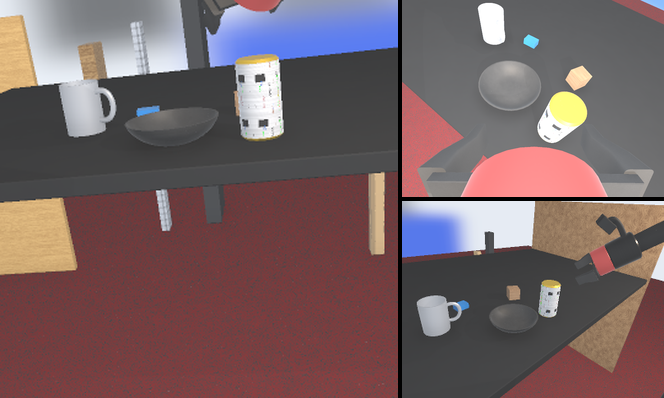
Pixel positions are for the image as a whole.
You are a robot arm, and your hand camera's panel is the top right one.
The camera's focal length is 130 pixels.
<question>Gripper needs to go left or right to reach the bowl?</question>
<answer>left</answer>
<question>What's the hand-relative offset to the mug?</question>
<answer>12.3cm to the left; 13.5cm up; 33.6cm forward</answer>
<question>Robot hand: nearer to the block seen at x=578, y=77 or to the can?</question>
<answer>the can</answer>
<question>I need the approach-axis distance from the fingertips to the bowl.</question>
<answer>25.3cm</answer>
